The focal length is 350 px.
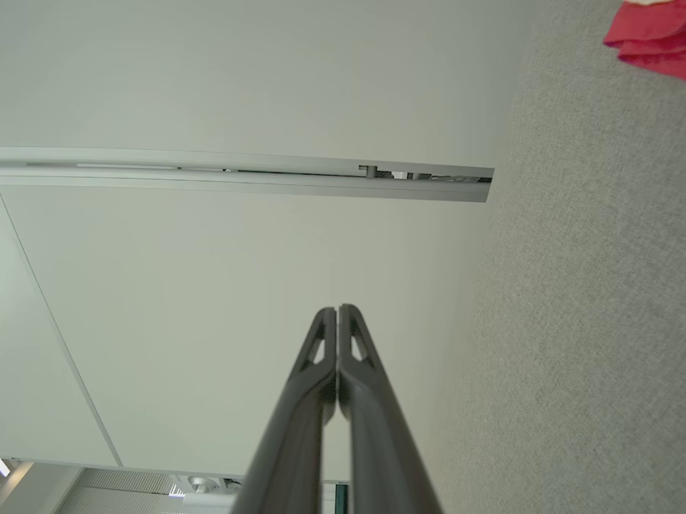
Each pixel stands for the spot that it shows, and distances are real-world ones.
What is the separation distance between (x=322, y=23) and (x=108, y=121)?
1.276 feet

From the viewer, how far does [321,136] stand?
592mm

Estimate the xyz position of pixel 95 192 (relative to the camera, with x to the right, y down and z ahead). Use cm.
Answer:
(-45.9, -12.0, 63.7)

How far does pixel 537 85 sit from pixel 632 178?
0.505 ft

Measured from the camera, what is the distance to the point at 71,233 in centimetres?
67.9

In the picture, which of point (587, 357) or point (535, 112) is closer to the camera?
point (587, 357)

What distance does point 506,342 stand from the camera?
311 millimetres

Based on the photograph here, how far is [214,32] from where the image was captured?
51.9 centimetres

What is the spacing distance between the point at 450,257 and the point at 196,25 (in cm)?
57.9

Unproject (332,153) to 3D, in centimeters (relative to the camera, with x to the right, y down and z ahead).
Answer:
(-1.8, -17.7, 60.4)

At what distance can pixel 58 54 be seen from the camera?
1.737ft

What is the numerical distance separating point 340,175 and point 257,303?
1.069 feet

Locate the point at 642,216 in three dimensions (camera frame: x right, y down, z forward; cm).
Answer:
(14.6, -2.0, 17.2)

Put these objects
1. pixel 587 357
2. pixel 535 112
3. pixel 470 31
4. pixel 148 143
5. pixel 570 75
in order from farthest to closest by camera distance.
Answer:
pixel 148 143
pixel 470 31
pixel 535 112
pixel 570 75
pixel 587 357

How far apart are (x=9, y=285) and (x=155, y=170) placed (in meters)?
0.46

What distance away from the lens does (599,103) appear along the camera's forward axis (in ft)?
0.68

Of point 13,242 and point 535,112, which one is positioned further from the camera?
point 13,242

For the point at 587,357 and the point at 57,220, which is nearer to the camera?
the point at 587,357

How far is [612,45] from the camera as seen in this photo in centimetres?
18.3

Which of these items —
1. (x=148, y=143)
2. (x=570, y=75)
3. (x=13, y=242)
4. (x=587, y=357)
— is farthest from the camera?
(x=13, y=242)

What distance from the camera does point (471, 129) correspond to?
58.7 cm

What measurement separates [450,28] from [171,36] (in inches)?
16.49

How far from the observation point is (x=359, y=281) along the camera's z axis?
0.72m
